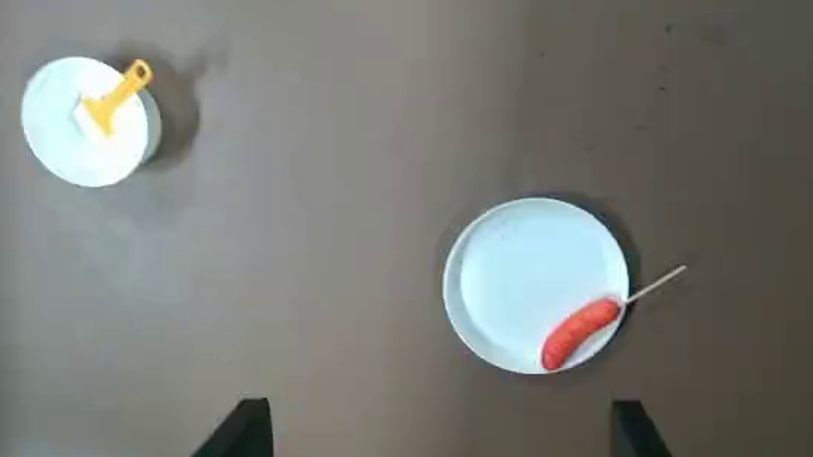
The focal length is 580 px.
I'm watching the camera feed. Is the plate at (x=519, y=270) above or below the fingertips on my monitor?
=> above
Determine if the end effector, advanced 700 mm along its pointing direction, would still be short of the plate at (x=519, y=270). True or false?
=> false
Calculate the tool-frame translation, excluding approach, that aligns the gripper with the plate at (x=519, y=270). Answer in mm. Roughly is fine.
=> 50 mm to the right, then 61 mm down
